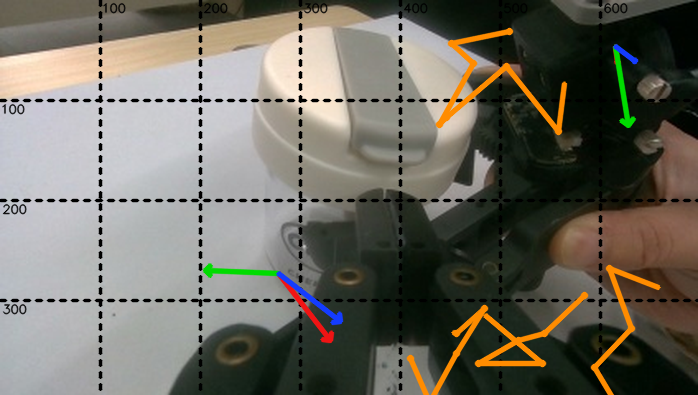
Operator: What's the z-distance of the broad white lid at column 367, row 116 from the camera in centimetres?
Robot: 10.4
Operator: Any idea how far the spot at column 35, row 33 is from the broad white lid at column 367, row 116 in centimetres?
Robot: 201.8
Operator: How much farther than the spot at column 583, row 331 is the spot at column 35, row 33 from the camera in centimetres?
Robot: 142.3
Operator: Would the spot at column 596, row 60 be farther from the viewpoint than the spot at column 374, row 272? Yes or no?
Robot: Yes.
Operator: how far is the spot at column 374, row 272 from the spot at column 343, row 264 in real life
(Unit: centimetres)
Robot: 0.7
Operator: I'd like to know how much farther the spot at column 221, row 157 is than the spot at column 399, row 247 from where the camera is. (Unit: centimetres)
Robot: 17.0
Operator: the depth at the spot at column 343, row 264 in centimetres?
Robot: 7.6
